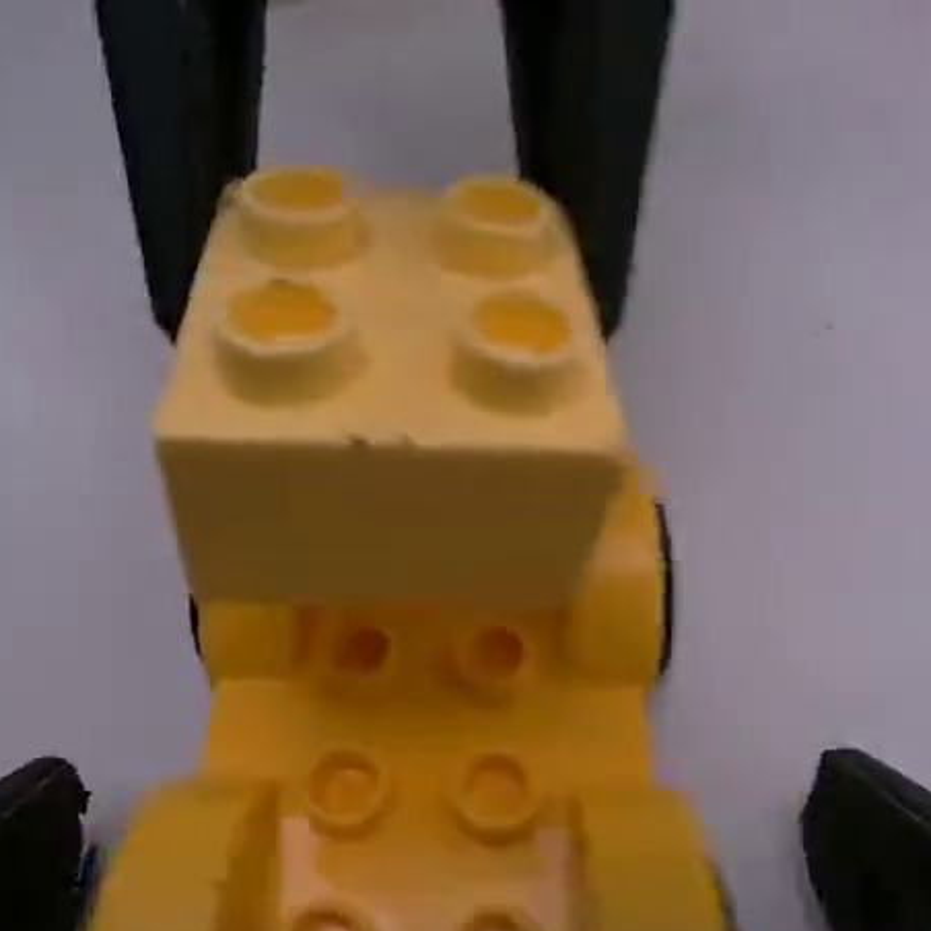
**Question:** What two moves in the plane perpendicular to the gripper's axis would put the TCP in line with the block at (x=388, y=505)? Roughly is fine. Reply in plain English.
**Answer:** Slide 0 cm left and 5 cm up.

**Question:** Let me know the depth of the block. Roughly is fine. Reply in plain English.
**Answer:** About 6 cm from the camera.

